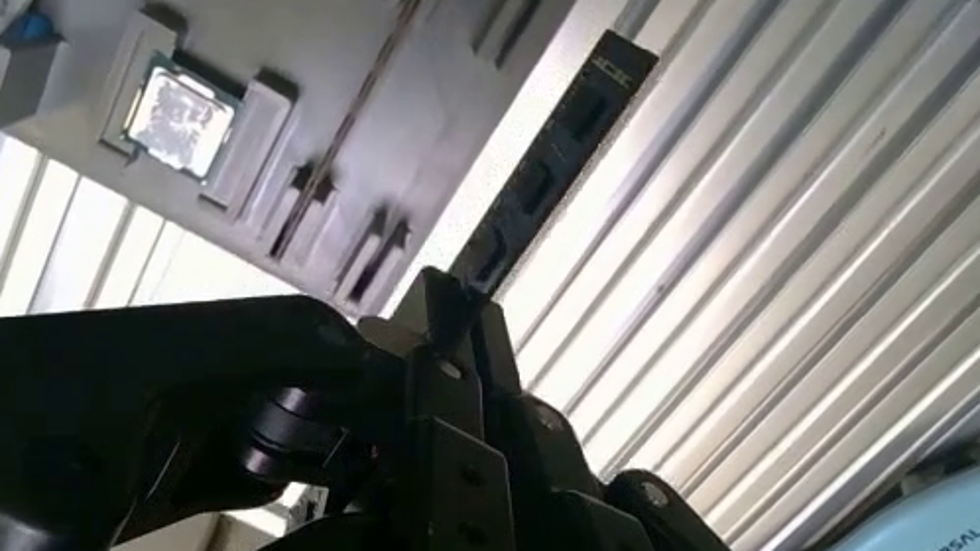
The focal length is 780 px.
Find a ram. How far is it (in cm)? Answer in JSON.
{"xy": [561, 158], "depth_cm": 13.5}
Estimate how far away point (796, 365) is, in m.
0.355
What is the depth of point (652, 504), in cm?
11.0
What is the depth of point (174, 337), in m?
0.093
